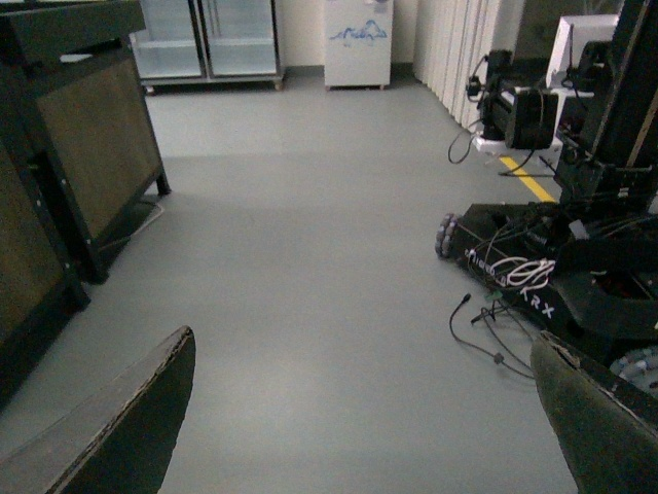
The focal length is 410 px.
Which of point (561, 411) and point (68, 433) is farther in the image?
point (561, 411)

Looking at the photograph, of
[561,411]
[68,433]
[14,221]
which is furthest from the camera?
[14,221]

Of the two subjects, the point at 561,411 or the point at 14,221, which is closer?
the point at 561,411

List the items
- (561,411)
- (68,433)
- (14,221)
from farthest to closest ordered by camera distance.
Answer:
(14,221) → (561,411) → (68,433)

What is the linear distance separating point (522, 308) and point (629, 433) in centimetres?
97.9

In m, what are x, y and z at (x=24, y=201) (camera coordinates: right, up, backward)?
(-0.748, 0.125, -0.994)

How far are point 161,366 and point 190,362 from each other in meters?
0.01

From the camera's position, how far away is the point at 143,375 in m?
0.08

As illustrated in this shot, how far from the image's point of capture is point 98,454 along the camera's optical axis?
0.211ft

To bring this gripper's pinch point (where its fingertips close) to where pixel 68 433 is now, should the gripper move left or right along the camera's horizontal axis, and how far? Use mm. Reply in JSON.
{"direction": "left", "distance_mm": 50}

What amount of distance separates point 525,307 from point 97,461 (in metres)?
1.01

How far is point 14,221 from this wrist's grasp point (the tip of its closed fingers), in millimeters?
1146

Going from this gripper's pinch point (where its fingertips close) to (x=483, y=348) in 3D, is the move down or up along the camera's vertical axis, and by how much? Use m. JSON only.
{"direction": "down", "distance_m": 0.207}

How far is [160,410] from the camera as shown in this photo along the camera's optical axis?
0.08 meters

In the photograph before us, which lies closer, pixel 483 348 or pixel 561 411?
pixel 561 411

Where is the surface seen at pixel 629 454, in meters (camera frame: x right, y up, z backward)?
(0.052, -0.035, -0.071)

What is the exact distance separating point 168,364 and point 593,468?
0.284ft

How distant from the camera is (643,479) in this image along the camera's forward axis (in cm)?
6.8

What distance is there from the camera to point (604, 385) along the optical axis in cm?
7.7

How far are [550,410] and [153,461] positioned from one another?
0.09 metres

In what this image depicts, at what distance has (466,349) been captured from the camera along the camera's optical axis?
3.203 feet

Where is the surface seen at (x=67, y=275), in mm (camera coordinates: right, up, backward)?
(-720, -64, -1116)

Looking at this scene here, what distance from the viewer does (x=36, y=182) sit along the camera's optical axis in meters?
1.06

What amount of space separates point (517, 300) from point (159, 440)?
40.04 inches

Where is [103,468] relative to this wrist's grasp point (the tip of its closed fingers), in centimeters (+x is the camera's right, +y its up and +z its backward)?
(-4.5, -1.3, 3.4)

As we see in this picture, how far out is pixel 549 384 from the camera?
9.1cm

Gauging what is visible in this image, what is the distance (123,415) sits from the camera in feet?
0.23
